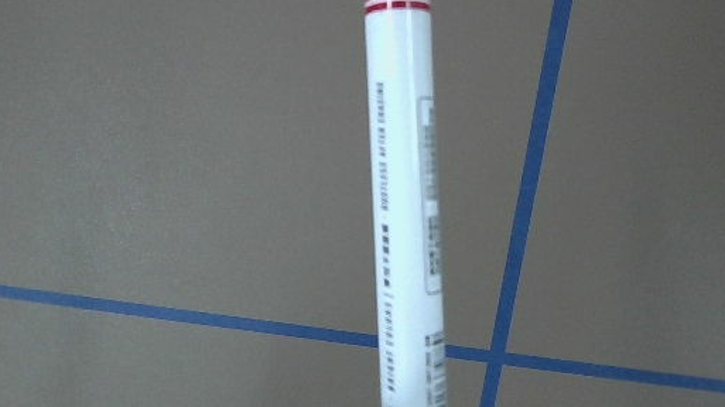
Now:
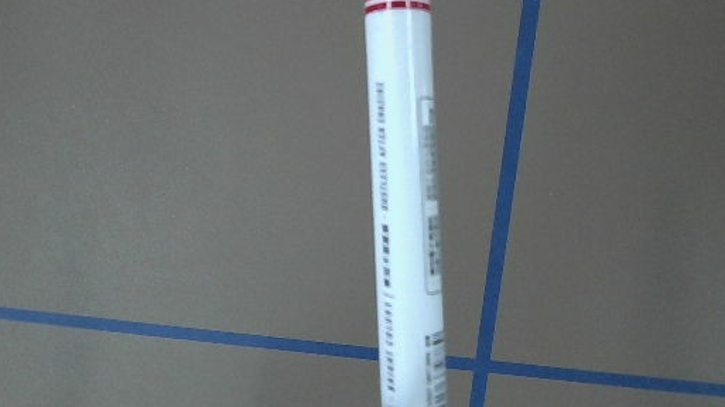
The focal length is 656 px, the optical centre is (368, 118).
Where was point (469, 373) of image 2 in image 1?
[483, 365]
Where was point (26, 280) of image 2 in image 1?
[28, 258]
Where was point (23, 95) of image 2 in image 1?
[28, 67]
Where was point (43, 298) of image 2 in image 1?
[45, 278]
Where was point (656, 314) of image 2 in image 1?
[678, 310]
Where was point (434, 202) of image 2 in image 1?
moved
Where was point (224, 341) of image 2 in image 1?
[231, 326]
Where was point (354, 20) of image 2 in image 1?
hidden
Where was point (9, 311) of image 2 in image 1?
[10, 290]
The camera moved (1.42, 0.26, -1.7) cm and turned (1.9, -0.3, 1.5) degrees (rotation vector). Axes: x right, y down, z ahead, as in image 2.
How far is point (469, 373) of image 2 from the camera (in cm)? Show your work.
Match in image 1: (483, 365)
Lens distortion: small
Corrected for the turn = (483, 365) rotated by (-1.9, 0.3, -1.5) degrees = (495, 387)
Disparity in x = 495 - 469 = 26 px
Pixels from centre = 495 - 368 = 127 px
Depth = (focal length * move right - pixels from centre * move ahead) / disparity = (656 * 1.42 - 127 * (-1.7)) / 26 = (931.52 - (-215.9)) / 26 = 1147.42 / 26 = 44.1 cm
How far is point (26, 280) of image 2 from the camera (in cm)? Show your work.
Match in image 1: (28, 258)
Lens distortion: small
Corrected for the turn = (28, 258) rotated by (-1.9, 0.3, -1.5) degrees = (34, 289)
Disparity in y = 289 - 280 = 9 px, too small to triangulate
Depth by eye ≈ 45.9 cm
